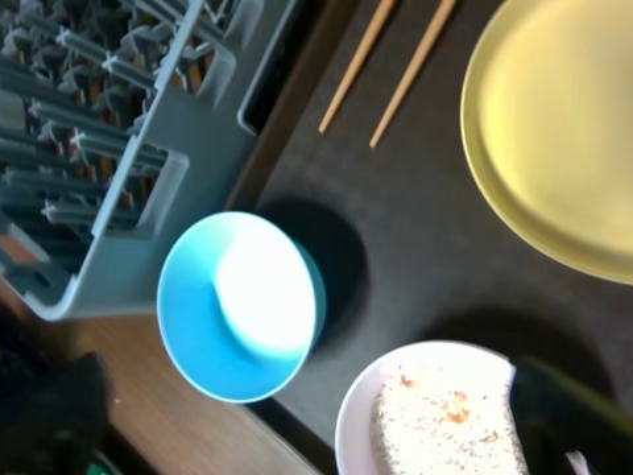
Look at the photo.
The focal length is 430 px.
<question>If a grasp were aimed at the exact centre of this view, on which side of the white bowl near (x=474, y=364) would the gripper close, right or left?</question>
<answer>left</answer>
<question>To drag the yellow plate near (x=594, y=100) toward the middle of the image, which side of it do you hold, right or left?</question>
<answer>left</answer>
